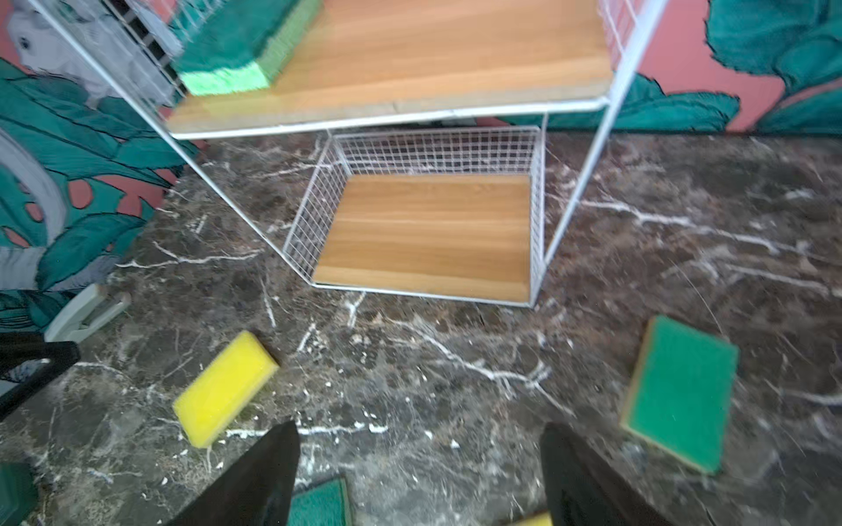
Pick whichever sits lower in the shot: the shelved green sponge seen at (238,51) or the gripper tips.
the gripper tips

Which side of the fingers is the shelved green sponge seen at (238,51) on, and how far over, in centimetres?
11.6 centimetres left

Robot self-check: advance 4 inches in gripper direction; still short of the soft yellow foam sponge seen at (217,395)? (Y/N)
Y

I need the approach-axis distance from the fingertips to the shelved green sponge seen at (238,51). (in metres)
around 0.176 metres

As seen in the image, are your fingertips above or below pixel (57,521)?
above

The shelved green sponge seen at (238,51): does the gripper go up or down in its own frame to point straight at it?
up

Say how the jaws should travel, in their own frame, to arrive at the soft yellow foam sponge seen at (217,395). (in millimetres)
240 millimetres left, 199 millimetres down and 199 millimetres forward

